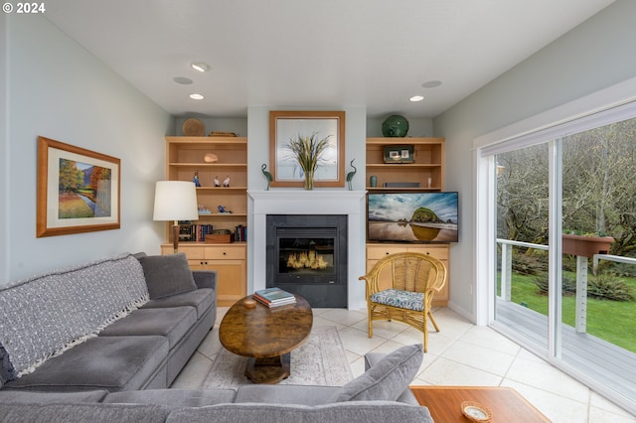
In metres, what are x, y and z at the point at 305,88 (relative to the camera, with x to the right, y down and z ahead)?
(-0.14, -1.36, 3.03)

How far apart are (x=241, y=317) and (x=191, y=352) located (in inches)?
20.4

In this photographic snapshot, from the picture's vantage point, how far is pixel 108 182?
260cm

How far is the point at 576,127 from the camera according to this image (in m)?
2.03

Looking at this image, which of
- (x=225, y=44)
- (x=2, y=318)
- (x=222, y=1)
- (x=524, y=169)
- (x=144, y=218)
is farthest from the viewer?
(x=144, y=218)

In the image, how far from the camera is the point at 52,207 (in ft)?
6.59

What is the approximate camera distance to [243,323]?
2.07 metres

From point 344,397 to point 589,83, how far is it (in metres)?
2.54

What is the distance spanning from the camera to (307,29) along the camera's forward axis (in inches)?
79.7

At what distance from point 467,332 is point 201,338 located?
2647 millimetres

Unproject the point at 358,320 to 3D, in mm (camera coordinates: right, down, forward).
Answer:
(465, 1257, 3174)

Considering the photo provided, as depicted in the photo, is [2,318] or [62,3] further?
[62,3]

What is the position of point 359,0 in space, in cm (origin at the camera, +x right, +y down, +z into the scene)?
(26, -134, 175)

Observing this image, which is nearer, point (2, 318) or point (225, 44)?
point (2, 318)

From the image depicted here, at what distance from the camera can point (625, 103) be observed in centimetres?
172

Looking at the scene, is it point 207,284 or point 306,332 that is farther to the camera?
point 207,284

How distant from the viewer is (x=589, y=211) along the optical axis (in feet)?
6.77

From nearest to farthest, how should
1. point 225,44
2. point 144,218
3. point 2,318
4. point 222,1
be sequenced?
1. point 2,318
2. point 222,1
3. point 225,44
4. point 144,218

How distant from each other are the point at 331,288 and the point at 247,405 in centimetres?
290

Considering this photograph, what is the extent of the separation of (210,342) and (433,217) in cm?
288

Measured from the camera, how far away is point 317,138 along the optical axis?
3.57m

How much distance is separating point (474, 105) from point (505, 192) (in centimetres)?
104

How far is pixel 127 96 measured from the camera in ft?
9.45
